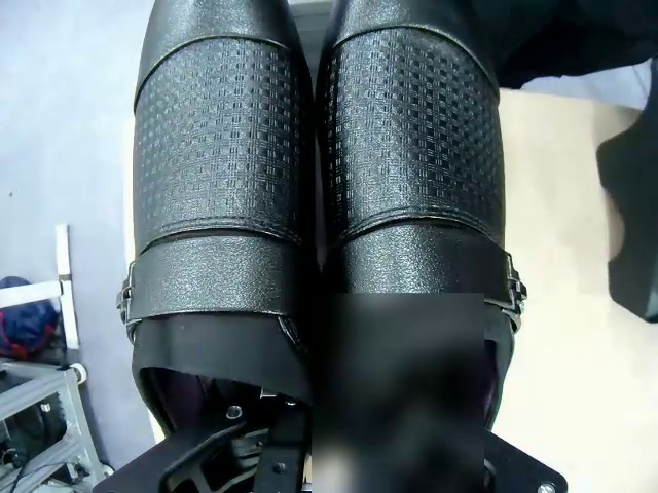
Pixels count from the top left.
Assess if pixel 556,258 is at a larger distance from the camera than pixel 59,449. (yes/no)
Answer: no
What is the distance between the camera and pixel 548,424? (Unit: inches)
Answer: 12.8in
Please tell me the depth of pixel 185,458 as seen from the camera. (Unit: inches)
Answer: 3.3in
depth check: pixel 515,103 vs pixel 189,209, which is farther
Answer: pixel 515,103
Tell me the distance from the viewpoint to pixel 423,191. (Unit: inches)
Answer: 4.3in
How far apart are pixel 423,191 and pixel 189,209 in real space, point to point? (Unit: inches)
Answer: 2.8in
